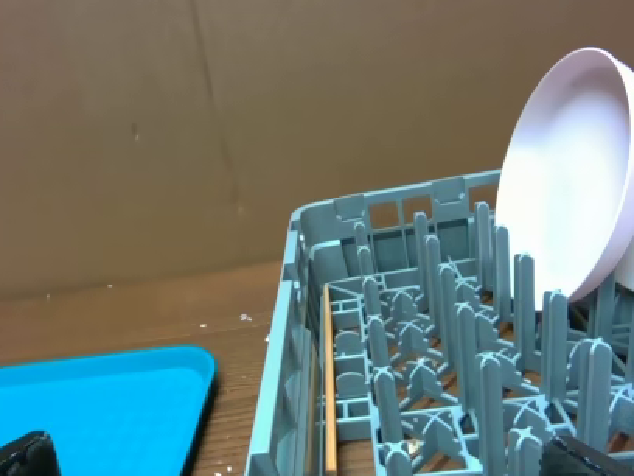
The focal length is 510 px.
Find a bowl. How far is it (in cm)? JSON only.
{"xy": [578, 156], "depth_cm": 36.8}
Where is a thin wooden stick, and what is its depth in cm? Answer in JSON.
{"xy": [327, 302], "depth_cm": 48.3}
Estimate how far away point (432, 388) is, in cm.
34.1
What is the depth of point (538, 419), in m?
0.29
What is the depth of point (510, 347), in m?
0.38
